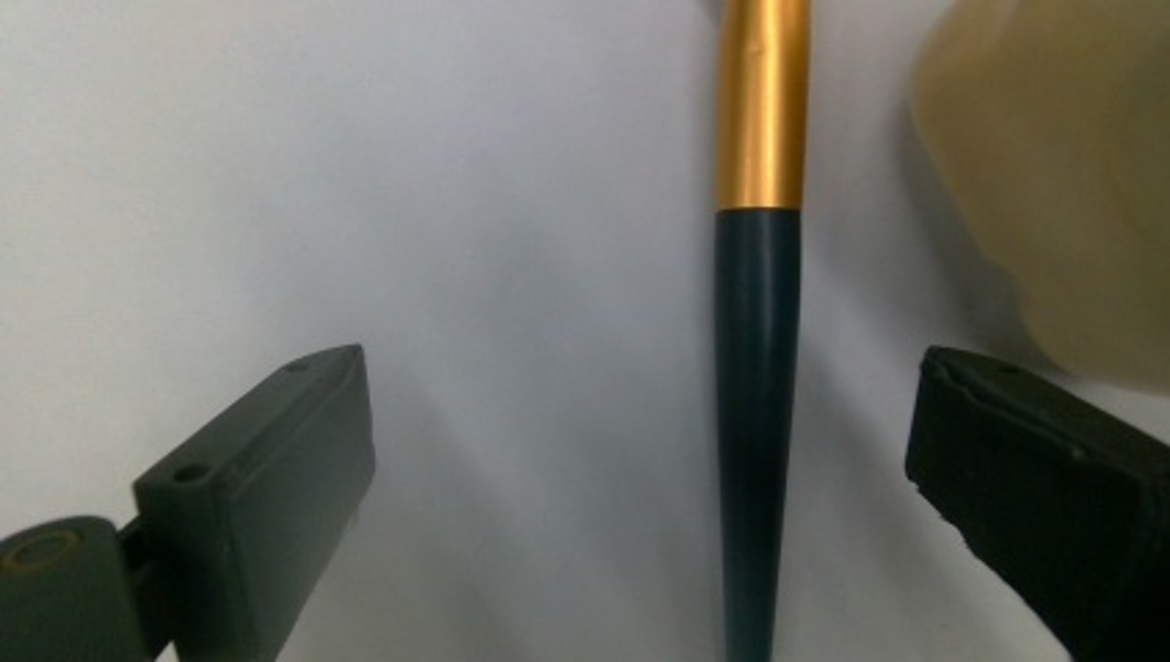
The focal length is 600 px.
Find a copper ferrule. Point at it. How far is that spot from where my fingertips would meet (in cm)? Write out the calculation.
Where the fingertips would meet: pixel (631, 375), depth ≈ 11.2 cm
Copper ferrule: pixel (768, 131), depth ≈ 11.3 cm
Ahead = object depth - fingertip depth = 11.3 - 11.2 = 0.1 cm
Right of the fingertips ≈ 2.6 cm
Down from the fingertips ≈ -4.6 cm
Total distance = √(ahead² + right² + down²) = √(0.1² + 2.6² + (-4.6)²) = 5.3 cm
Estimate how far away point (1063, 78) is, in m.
0.08
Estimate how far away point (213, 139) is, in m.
0.14
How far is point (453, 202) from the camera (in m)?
0.14
